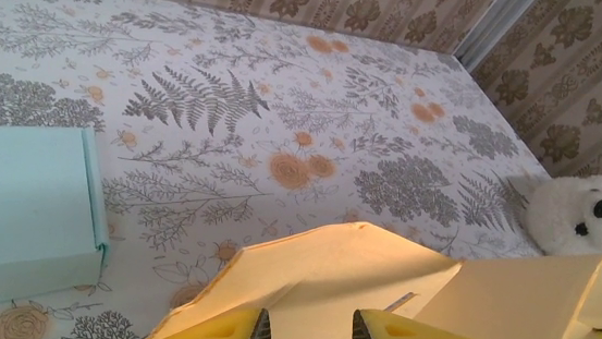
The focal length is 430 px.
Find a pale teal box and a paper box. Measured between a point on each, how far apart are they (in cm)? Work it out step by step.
Pale teal box: pixel (31, 234), depth ≈ 24.3 cm
Paper box: pixel (538, 307), depth ≈ 10.2 cm
Difference across the image ≈ 21.5 cm
Depth difference = 24.3 − 10.2 = 14.1 cm
Distance = √(difference across the image² + depth difference²) = √(21.5² + 14.1²) = 25.7 cm
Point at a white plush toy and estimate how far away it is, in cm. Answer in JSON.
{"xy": [594, 215], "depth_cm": 47.3}
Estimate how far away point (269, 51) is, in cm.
55.2
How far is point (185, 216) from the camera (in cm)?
34.5
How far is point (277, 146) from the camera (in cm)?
44.4
